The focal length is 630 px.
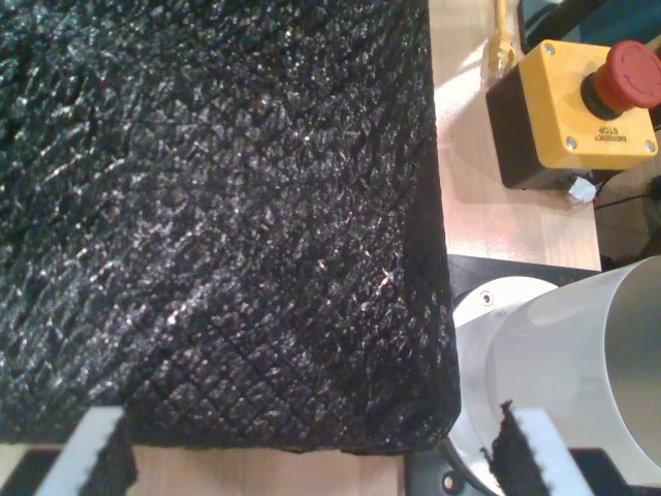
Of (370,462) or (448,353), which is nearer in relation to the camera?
(448,353)

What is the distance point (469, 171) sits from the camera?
0.382 metres

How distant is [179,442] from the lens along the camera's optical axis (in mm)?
210

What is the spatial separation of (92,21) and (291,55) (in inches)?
2.94

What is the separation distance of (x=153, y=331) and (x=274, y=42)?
0.406ft

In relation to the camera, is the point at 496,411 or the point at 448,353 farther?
the point at 496,411

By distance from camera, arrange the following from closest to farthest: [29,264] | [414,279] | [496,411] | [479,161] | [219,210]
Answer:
[29,264] < [219,210] < [414,279] < [496,411] < [479,161]

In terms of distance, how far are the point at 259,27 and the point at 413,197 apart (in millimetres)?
92

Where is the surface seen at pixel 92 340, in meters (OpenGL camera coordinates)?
(-0.075, -0.028, -0.200)

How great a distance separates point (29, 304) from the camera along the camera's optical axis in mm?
196

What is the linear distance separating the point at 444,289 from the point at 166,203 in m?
0.114

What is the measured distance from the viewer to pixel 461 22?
0.405 meters

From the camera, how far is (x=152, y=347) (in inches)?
8.09

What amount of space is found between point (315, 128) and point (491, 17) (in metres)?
0.227

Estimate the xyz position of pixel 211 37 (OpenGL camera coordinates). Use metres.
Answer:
(-0.046, 0.082, -0.243)

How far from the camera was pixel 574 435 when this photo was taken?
26.2 cm

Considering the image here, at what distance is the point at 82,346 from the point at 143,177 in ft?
0.198

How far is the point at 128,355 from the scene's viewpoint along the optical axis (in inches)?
7.97

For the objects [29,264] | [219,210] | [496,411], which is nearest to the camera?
[29,264]

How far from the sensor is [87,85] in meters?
0.221

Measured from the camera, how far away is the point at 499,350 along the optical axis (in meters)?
0.311

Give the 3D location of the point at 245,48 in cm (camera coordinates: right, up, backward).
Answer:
(-3.4, 8.0, -24.8)

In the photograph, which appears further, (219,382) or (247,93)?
(247,93)
